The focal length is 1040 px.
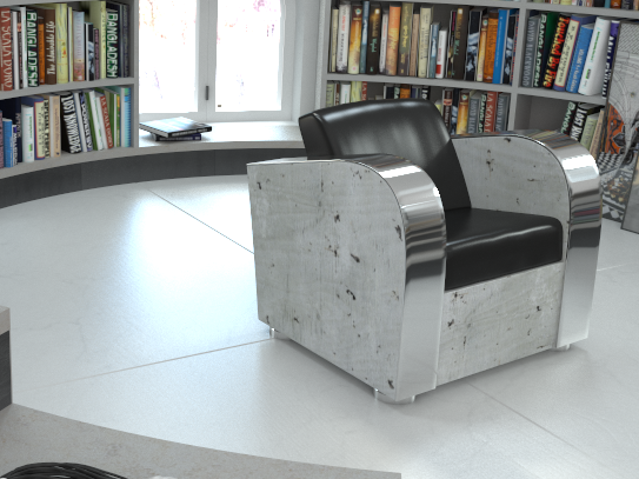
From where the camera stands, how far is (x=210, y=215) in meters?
4.50

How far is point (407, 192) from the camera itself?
2.79m

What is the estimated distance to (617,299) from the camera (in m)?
3.84

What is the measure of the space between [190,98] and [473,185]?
95.2 ft

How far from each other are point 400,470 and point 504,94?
2832mm

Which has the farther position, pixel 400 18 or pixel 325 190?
pixel 400 18

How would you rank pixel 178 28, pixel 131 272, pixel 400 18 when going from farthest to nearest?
pixel 178 28 → pixel 400 18 → pixel 131 272

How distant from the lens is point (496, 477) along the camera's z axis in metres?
2.64

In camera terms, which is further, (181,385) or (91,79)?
(91,79)

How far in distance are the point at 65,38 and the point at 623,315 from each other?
257 cm

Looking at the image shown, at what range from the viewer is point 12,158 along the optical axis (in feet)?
14.5

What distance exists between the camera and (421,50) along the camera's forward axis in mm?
5036

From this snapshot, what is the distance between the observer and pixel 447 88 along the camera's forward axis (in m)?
5.17

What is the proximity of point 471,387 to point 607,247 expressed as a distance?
154cm

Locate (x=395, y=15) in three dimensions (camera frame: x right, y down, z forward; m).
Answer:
(0.37, -1.07, 5.00)

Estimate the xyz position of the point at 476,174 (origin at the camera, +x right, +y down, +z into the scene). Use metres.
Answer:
(0.50, -0.21, 3.45)

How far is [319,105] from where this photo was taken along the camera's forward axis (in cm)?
515

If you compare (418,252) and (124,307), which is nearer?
(418,252)

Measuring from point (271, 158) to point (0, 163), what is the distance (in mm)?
1381

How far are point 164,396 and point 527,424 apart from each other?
99 centimetres

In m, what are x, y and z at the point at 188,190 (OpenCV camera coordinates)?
(-0.61, -0.23, 4.86)

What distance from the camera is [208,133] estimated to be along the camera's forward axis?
522 cm

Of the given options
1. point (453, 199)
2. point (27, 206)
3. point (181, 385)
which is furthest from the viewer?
point (27, 206)
